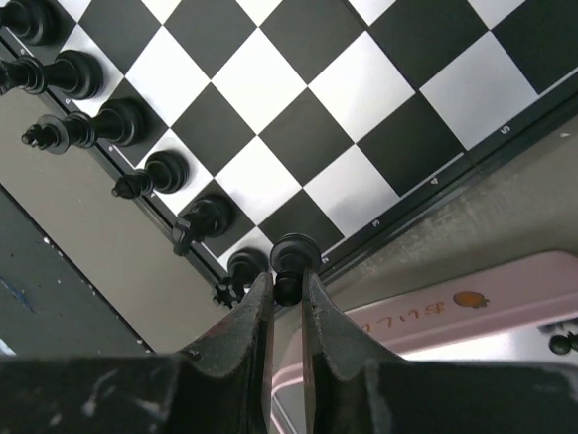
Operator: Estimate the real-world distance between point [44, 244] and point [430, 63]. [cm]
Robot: 28.7
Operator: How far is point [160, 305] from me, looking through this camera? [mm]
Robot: 282
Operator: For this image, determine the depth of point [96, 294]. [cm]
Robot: 29.5
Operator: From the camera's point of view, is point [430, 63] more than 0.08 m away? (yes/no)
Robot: Yes.
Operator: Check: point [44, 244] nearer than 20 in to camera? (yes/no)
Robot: Yes.
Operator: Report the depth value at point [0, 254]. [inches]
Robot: 12.0
